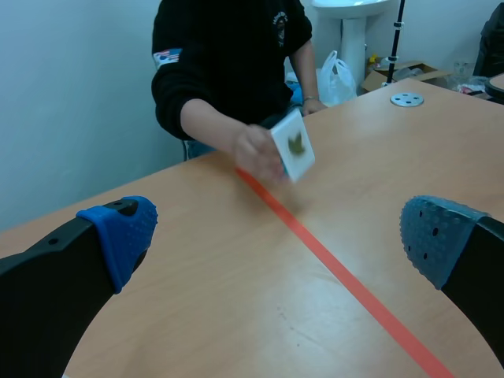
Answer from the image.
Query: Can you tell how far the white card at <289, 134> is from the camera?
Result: About 44.9 cm from the camera.
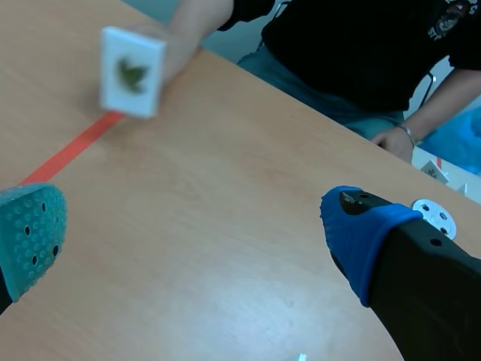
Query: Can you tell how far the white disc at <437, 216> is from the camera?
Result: About 58.7 cm from the camera.
